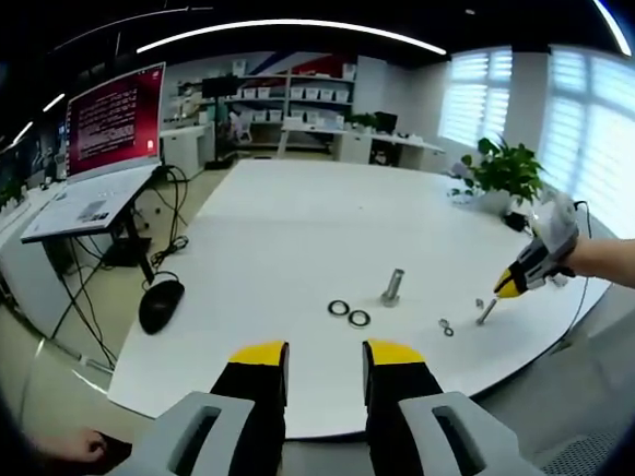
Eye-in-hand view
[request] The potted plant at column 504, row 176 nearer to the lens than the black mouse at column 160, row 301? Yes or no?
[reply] No.
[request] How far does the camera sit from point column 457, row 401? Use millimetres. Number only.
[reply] 49
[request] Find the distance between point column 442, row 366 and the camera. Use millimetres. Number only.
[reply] 267
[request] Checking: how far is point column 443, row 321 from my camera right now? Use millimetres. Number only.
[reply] 341
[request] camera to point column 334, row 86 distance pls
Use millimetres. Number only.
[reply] 4316
